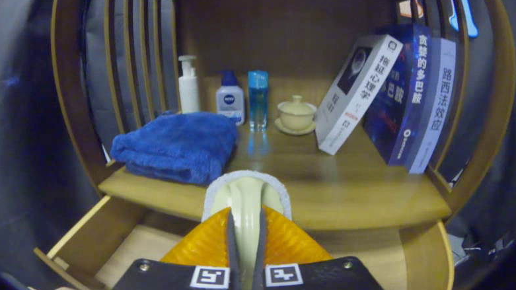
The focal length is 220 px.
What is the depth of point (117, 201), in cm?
29.4
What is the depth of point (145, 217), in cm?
36.6
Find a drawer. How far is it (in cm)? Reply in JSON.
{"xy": [96, 240], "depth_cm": 23.4}
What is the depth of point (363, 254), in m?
0.260
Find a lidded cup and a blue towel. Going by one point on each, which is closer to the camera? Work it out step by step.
Lidded cup: at (296, 115), depth ≈ 40.5 cm
Blue towel: at (179, 145), depth ≈ 28.8 cm
Comparison: 28.8 < 40.5
Closer: blue towel
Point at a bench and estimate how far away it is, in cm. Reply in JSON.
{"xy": [347, 191], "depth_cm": 26.9}
